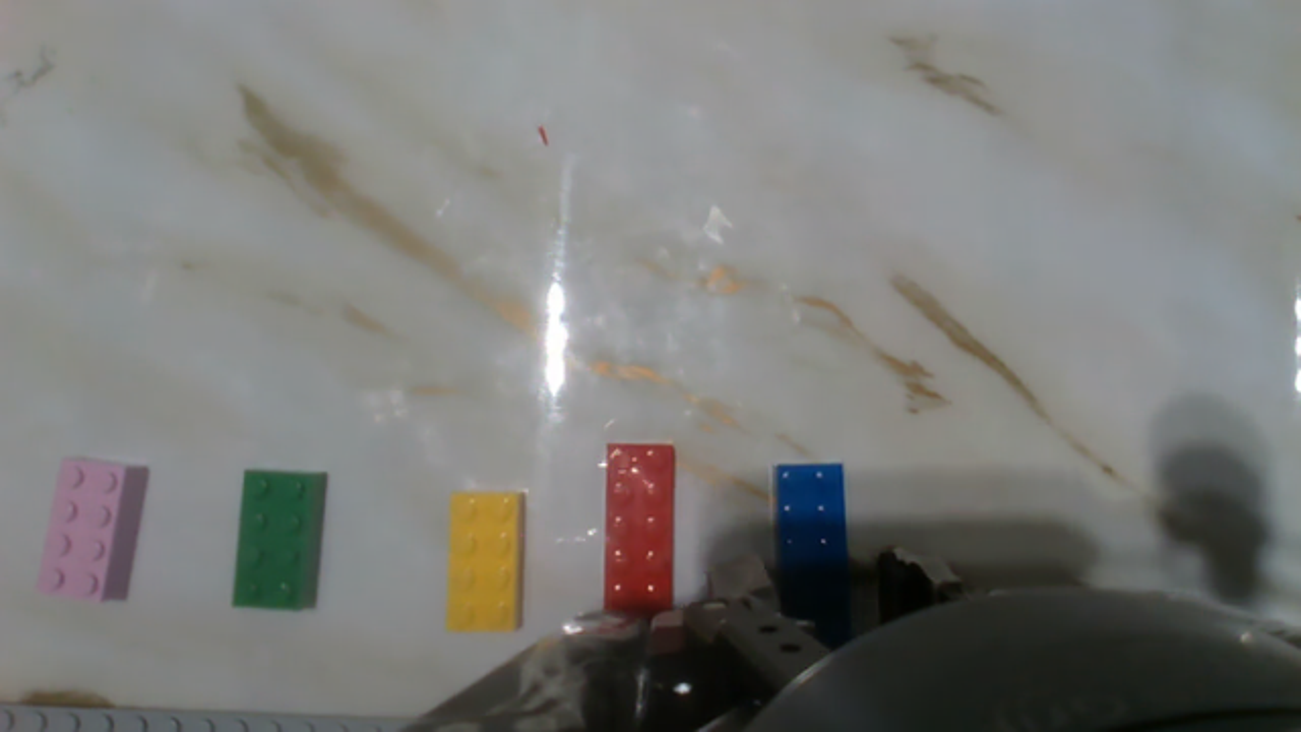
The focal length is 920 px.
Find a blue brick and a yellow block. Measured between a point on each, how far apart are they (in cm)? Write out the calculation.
Blue brick: at (810, 484), depth: about 22.1 cm
Yellow block: at (484, 511), depth: about 21.8 cm
Gap in the image plane: about 7.8 cm
Depth gap = 22.1 - 21.8 = 0.3 cm
Distance = sqrt(gap in the image plane^2 + depth gap^2) = sqrt(7.8^2 + 0.3^2) = 7.8 cm
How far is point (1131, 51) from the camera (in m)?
0.23
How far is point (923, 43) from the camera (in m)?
0.23
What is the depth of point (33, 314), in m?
0.23
